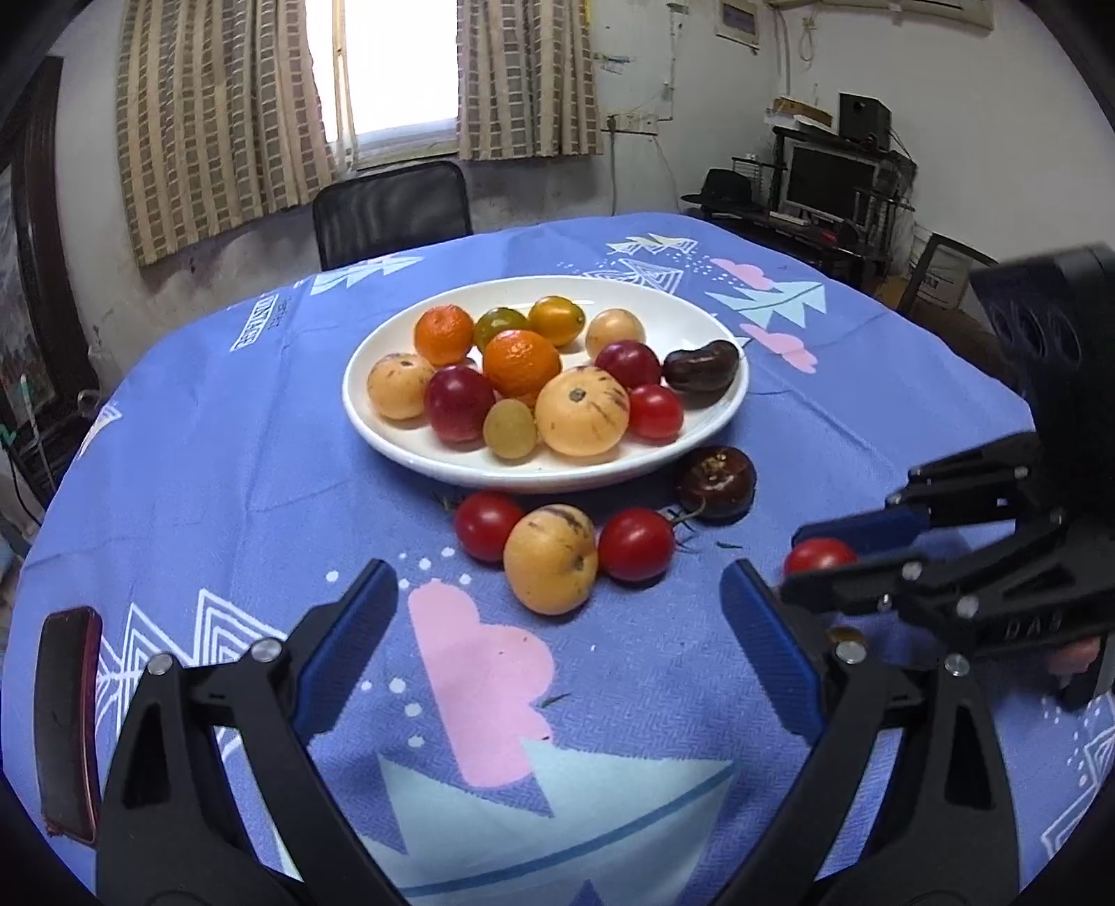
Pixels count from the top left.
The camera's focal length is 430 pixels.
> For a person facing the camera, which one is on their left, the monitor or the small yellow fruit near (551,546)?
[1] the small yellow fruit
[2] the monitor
2
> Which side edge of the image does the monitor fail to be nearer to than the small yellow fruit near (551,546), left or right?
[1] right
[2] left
2
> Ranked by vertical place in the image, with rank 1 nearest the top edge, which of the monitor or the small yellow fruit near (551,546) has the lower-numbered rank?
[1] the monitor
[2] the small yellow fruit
1
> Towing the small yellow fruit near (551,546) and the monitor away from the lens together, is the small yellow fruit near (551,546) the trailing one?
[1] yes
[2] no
1
